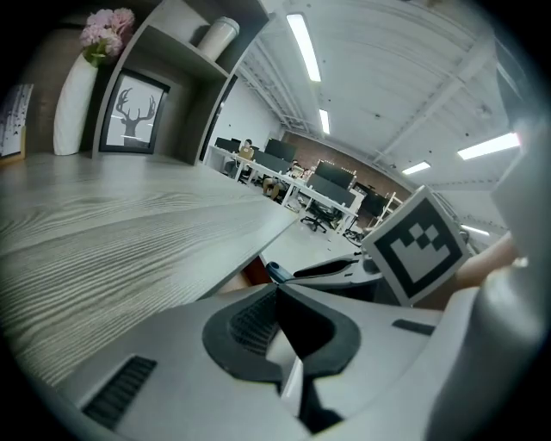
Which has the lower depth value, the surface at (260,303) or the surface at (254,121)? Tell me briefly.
The surface at (260,303), by the look of it.

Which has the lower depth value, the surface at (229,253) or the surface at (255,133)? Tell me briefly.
The surface at (229,253), by the look of it.

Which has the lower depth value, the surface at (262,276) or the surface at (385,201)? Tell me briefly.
The surface at (262,276), by the look of it.

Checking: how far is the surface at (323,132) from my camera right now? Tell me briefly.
3.79 meters from the camera.

